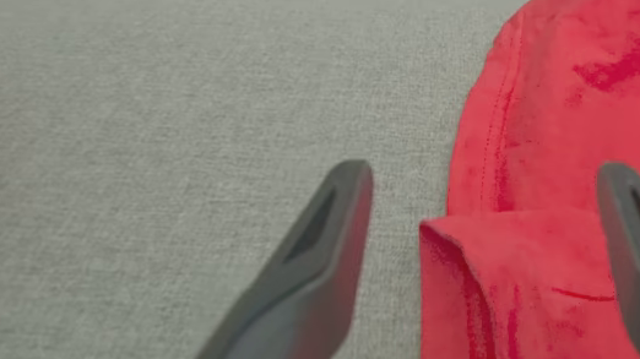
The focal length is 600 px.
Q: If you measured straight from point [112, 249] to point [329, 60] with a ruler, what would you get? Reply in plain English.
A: I'd say 12.6 cm.
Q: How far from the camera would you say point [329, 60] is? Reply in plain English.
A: 28.1 cm from the camera.
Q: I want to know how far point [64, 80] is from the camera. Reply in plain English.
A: Depth: 28.3 cm.
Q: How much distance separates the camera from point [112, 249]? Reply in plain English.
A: Close to 20.0 cm.
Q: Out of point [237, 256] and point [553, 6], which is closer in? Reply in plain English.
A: Closer: point [237, 256]
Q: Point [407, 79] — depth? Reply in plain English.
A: About 26.1 cm from the camera.
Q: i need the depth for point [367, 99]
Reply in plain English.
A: Close to 25.0 cm.
